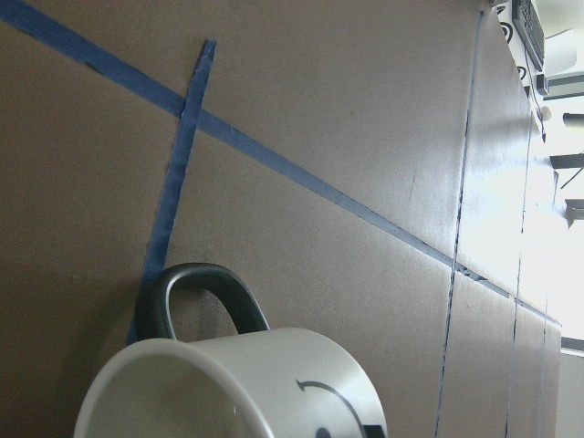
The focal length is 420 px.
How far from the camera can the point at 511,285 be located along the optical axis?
2.447 feet

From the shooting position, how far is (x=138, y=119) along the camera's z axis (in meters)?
0.177

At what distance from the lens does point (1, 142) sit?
13.8 centimetres

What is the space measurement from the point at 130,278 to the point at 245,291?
0.191 ft

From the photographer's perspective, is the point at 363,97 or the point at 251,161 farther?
the point at 363,97

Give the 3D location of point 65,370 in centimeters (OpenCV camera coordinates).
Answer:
(-8.4, 5.5, 15.6)

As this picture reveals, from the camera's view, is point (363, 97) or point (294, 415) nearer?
point (294, 415)

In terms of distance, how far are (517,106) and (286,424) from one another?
79.8 centimetres

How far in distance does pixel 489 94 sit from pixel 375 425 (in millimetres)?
579

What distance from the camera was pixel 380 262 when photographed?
1.162 feet

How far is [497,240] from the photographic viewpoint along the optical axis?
659 mm

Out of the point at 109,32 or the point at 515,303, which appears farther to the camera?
the point at 515,303

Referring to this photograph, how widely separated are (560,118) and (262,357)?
117.1 centimetres

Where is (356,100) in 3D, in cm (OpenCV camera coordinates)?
(4.8, -9.0, 31.7)

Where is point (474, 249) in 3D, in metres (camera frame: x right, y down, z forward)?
(0.242, 0.038, 0.563)

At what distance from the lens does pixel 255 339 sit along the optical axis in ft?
0.493

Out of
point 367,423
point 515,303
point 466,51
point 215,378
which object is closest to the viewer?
point 215,378

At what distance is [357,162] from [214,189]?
0.468ft

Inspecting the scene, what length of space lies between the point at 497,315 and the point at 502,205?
174mm

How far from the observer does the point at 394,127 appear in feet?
1.211

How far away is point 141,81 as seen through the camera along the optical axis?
0.178 m

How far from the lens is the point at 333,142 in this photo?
0.294m

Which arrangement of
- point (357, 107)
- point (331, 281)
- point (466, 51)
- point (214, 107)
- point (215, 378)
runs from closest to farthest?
1. point (215, 378)
2. point (214, 107)
3. point (331, 281)
4. point (357, 107)
5. point (466, 51)
